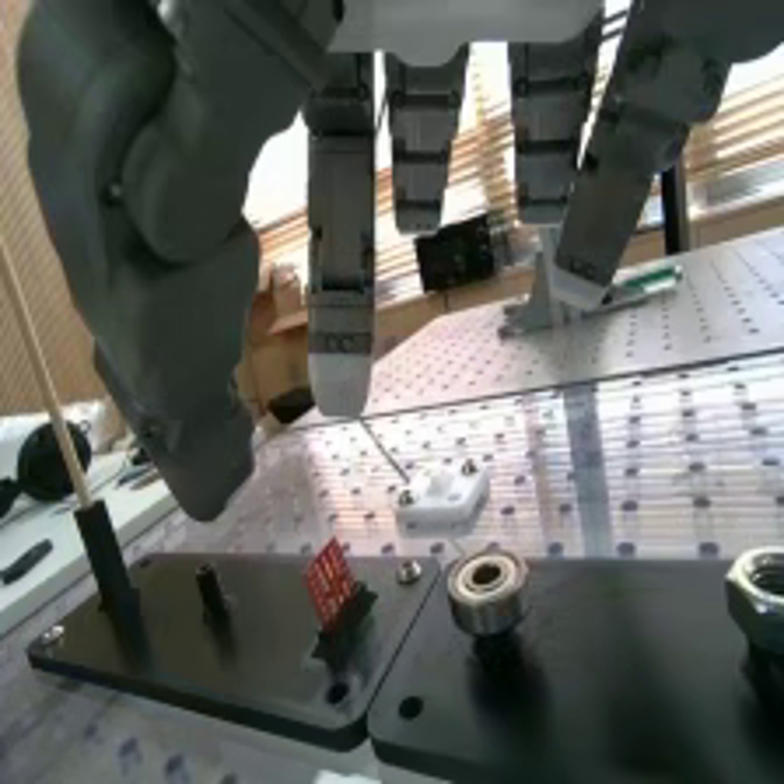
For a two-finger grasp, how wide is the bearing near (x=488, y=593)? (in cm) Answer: My estimate is 2.0 cm.
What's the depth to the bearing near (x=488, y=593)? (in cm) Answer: I'd say 13.6 cm.
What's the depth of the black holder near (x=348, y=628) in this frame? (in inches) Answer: Its depth is about 6.6 in.
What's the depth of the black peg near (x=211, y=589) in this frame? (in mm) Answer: Maybe 204 mm.
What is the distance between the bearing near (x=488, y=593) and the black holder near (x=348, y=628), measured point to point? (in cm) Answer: It comes to 5.7 cm.
